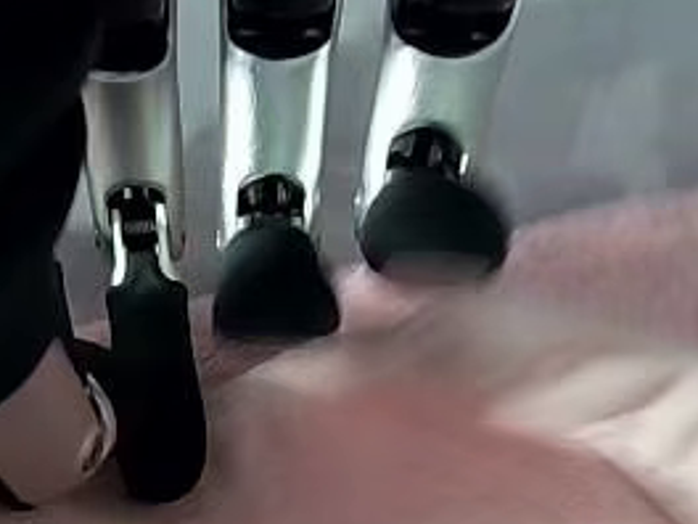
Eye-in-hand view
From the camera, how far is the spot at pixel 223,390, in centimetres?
About 14.2 centimetres.
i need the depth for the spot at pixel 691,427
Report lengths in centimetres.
About 17.0 centimetres.
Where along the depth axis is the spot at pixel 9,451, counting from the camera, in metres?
About 0.096 metres.
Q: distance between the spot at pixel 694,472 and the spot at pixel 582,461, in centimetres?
About 1.9 centimetres.
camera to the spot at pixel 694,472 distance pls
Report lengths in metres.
About 0.167 metres.
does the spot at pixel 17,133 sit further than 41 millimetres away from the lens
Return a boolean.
True
